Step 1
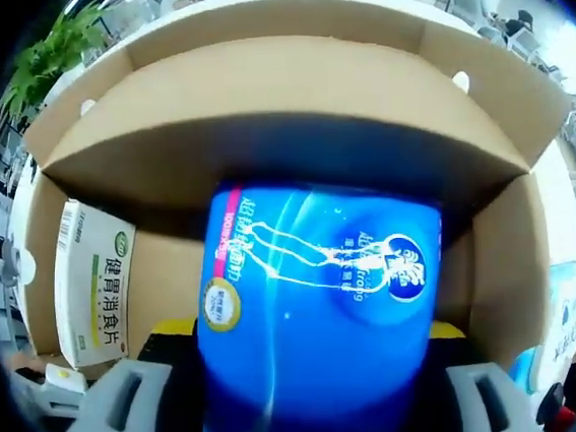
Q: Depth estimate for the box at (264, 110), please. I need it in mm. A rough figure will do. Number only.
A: 53
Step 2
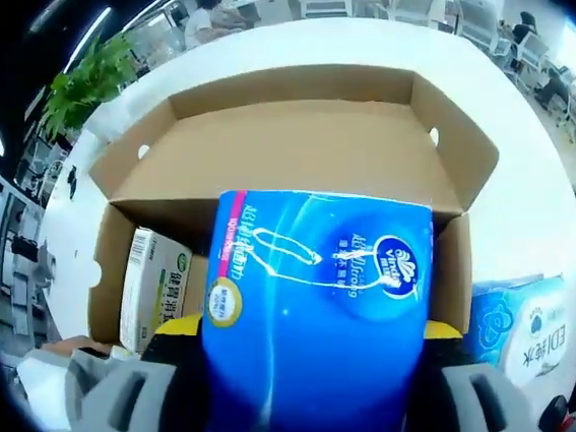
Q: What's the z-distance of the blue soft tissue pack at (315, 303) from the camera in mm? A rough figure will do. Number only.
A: 67
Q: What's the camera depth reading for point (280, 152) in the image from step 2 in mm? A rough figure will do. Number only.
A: 140
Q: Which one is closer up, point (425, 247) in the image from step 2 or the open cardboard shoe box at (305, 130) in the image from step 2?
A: point (425, 247) in the image from step 2
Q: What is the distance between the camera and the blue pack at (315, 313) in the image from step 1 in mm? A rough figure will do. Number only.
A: 65
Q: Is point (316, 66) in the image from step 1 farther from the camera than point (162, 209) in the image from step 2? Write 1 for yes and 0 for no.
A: 0
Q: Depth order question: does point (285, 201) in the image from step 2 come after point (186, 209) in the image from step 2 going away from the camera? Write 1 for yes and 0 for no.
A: 0
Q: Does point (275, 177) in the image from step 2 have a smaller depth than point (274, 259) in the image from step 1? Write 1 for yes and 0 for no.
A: 0
